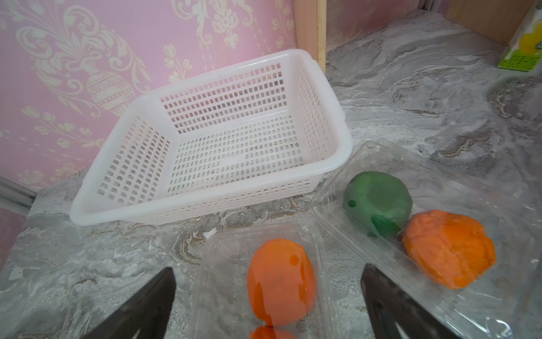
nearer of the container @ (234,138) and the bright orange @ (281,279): The bright orange
